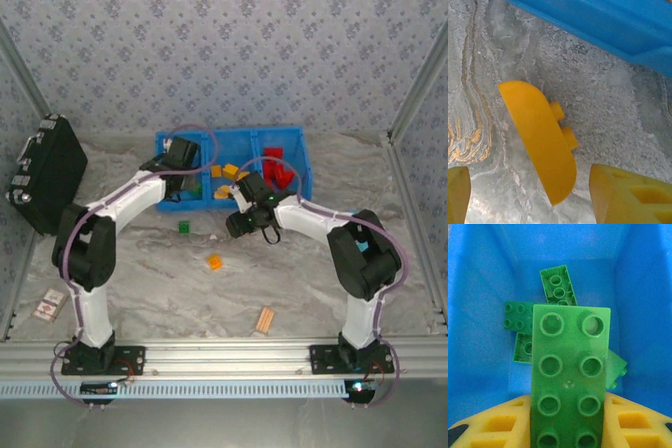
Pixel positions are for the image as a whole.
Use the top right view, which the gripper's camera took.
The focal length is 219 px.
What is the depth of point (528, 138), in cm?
10.4
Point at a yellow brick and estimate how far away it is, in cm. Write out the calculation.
Pixel: (538, 140)
Edge pixels: (522, 81), (572, 190)
Span in pixels = √((572 − 522)² + (190 − 81)²) = 120 px
Real span ≈ 5.6 cm
Depth = focal length × real span ÷ span in pixels = 219 × 5.6 ÷ 120 = 10.2 cm
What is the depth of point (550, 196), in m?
0.102
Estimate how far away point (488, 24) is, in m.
0.140
